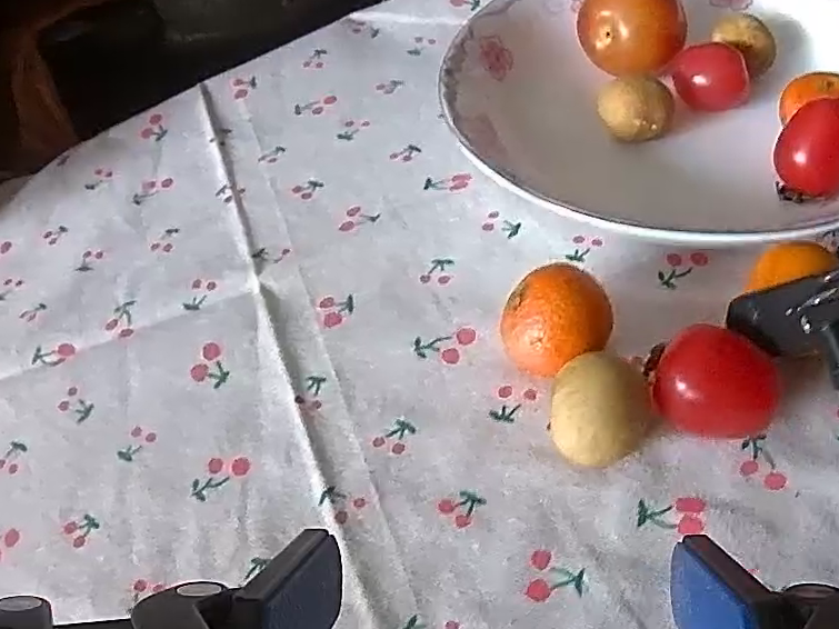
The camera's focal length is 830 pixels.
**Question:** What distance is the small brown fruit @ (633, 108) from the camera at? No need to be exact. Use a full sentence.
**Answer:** In this image, the depth of the small brown fruit @ (633, 108) is roughly 28 centimeters.

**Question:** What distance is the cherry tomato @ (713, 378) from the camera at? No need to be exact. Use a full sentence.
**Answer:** In this image, the depth of the cherry tomato @ (713, 378) is roughly 21 centimeters.

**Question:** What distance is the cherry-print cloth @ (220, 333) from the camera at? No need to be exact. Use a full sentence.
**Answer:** In this image, the depth of the cherry-print cloth @ (220, 333) is roughly 27 centimeters.

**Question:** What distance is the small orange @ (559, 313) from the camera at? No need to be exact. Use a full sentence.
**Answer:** In this image, the depth of the small orange @ (559, 313) is roughly 23 centimeters.

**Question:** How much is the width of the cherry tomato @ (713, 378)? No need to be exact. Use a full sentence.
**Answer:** The physical width of the cherry tomato @ (713, 378) comes out to 3 centimeters.

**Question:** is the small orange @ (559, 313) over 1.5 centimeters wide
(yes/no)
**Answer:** yes

